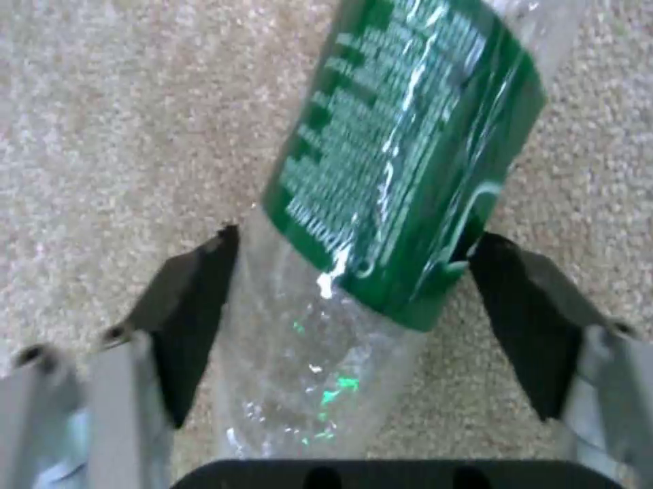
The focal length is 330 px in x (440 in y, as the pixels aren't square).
**Question:** what is distance of point (207, 410) to the camera
Answer in a sentence.
**Answer:** The camera is 15.0 cm from point (207, 410).

**Question:** Next, the distance between point (183, 219) and point (207, 410). Answer in a sentence.
**Answer:** They're about 6.6 cm apart.

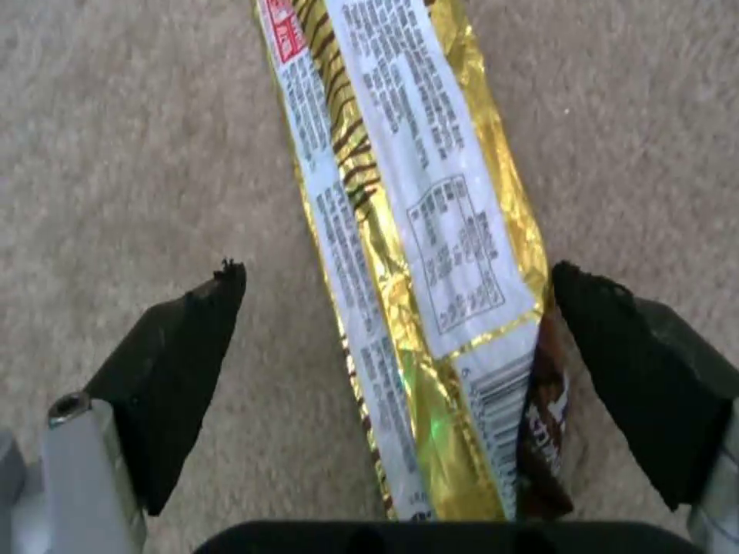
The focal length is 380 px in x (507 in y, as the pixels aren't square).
**Question:** what is distance of point (304, 498) to the camera
Answer in a sentence.
**Answer:** The camera is 12.3 cm from point (304, 498).

**Question:** Next, the distance between the snack wrapper at (416, 255) and point (274, 101). Answer in a sentence.
**Answer:** They're about 7.6 cm apart.

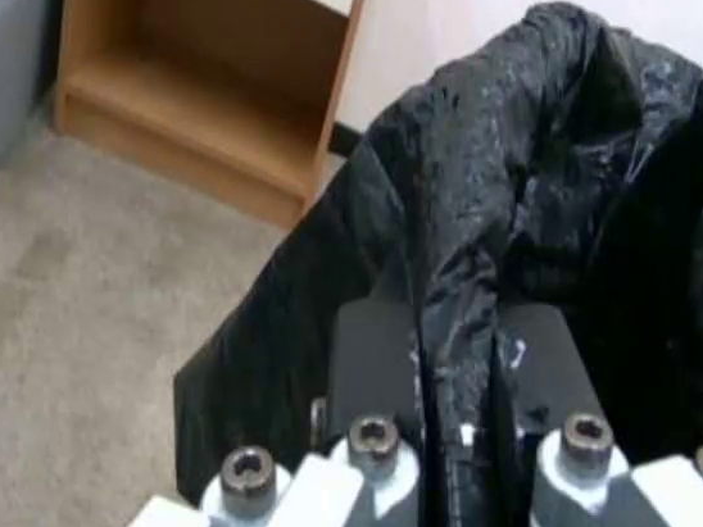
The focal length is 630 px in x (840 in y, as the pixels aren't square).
**Question:** what is distance of the crinkled black bag at (589, 219) to the camera
Answer in a sentence.
**Answer:** The camera is 17.1 cm from the crinkled black bag at (589, 219).

**Question:** Next, the distance between point (407, 201) and the crinkled black bag at (589, 219). Answer in a sentence.
**Answer:** They're about 6.9 cm apart.

